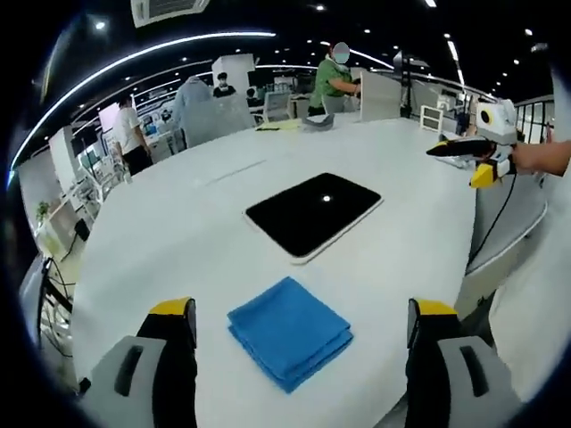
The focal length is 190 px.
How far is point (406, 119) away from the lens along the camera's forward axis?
56.40 inches

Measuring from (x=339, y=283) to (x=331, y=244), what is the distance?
6.8 cm

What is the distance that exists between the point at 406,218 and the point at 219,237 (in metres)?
0.33

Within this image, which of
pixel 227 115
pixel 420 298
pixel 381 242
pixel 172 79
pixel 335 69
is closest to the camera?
pixel 420 298

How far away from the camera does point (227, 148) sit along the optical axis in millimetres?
751

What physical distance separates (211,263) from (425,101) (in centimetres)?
300.0

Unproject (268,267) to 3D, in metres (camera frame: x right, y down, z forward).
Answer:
(-0.037, 0.067, 0.250)

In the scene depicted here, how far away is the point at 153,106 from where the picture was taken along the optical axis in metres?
3.77

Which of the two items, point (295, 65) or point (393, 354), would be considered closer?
point (393, 354)

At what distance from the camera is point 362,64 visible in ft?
14.75

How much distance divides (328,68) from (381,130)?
3.205 ft

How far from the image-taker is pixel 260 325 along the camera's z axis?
17.2cm

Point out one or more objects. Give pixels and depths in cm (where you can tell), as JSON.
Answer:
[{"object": "dark mirror", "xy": [313, 212]}, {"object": "white table", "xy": [169, 232], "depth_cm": 32.2}, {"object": "folded blue cleaning cloth", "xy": [288, 331], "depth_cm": 16.5}]

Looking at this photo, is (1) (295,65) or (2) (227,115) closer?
(2) (227,115)

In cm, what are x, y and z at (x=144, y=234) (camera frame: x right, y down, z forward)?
(-34.1, 3.9, 32.0)

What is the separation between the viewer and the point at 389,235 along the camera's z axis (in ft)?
0.91

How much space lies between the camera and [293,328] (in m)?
0.17

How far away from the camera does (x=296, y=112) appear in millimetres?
4664
